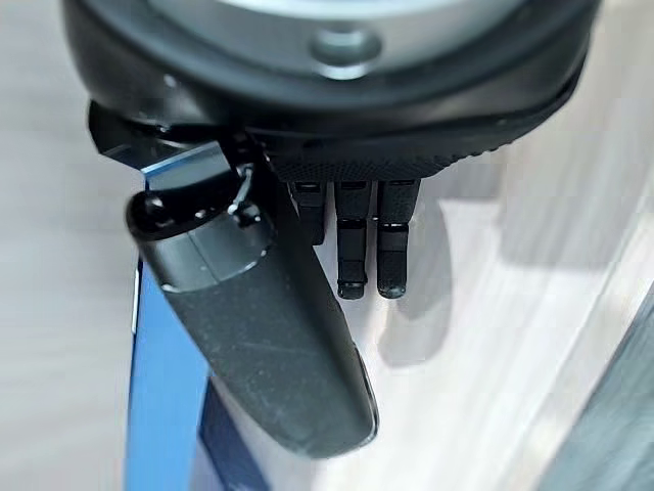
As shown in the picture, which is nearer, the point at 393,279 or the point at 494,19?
the point at 494,19

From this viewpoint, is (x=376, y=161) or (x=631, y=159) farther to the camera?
(x=631, y=159)

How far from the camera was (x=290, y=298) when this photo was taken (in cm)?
5.5

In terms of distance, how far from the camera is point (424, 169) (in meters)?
0.071

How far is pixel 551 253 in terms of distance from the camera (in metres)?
0.126

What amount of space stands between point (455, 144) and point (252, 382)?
0.201 ft

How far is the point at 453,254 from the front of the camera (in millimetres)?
143

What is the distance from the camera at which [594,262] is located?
0.121 metres

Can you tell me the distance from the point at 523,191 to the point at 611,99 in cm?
4.9

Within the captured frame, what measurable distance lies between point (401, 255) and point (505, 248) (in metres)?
0.045

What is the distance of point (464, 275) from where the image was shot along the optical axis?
14.6 centimetres

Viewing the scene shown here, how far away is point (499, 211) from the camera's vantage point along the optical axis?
0.129 meters

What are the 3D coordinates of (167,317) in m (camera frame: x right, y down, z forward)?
(-0.050, 0.020, 0.098)

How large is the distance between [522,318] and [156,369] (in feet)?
0.490

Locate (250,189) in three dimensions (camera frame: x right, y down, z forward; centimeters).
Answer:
(-1.2, -1.1, 5.0)

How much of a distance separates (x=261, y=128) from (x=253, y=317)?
31 millimetres

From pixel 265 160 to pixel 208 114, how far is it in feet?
0.035

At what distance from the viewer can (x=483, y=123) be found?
0.055 meters

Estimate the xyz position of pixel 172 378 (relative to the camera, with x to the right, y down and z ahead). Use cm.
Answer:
(-5.4, 4.3, 10.8)

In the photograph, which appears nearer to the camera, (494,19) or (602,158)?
(494,19)

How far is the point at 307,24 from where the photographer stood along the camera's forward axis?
4.4cm
